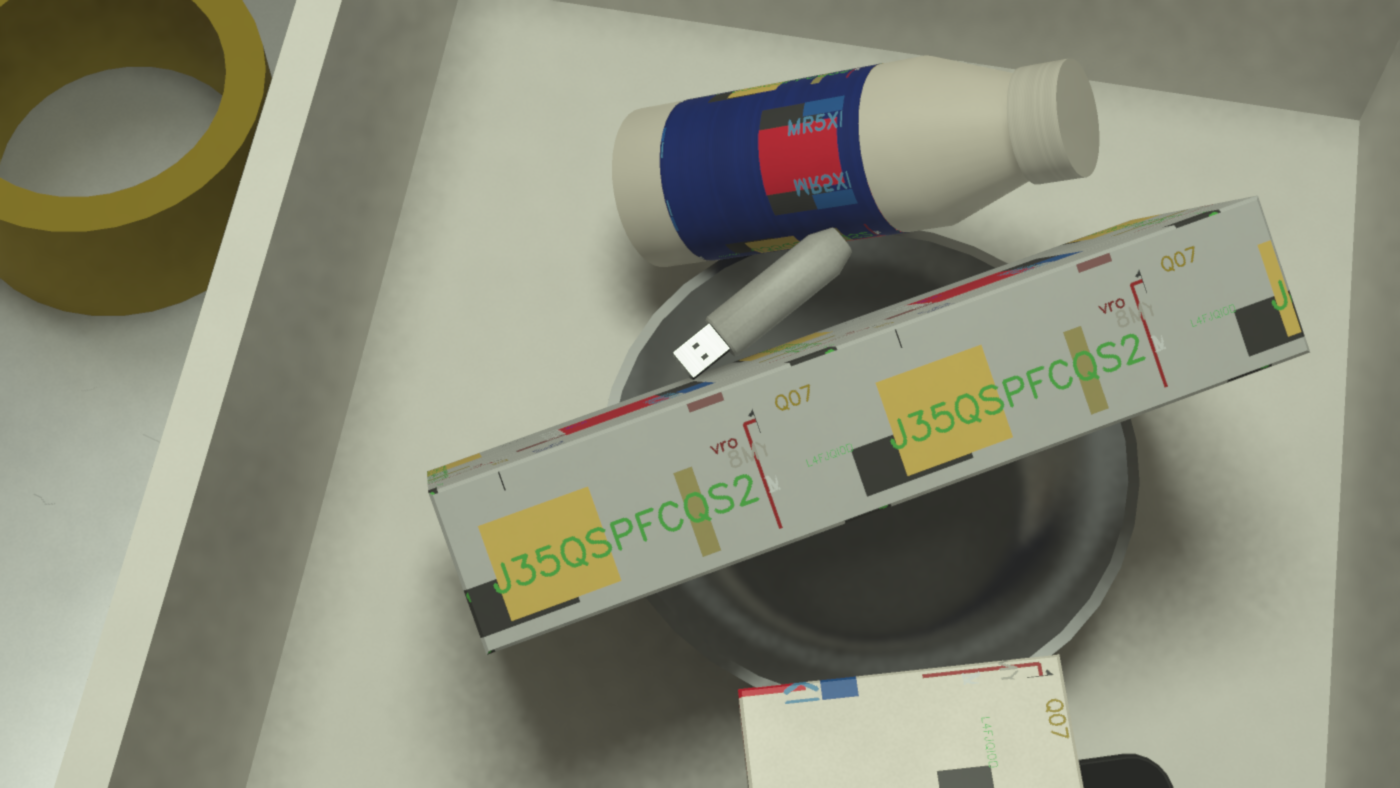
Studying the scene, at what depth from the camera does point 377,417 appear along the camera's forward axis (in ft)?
2.11

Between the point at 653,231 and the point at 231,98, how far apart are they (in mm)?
127

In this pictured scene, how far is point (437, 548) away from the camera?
626 millimetres

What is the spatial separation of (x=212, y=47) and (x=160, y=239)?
0.227 ft

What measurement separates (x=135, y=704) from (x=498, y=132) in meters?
0.26

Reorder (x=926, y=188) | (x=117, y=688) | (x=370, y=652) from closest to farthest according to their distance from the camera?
(x=117, y=688)
(x=926, y=188)
(x=370, y=652)

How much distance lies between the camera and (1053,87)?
1.840 feet

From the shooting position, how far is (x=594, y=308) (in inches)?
25.99

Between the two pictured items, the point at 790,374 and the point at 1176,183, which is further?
the point at 1176,183

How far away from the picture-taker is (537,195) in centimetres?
67.7

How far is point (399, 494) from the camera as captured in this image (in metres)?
0.63

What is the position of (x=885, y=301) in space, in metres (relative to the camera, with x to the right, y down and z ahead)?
(0.052, -0.026, 0.644)

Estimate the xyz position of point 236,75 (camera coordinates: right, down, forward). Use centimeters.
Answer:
(-13.0, -8.9, 64.1)

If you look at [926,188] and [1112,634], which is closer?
[926,188]

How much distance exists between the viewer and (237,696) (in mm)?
572

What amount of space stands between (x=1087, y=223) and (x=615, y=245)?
0.14 meters

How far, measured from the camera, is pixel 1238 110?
0.69 m
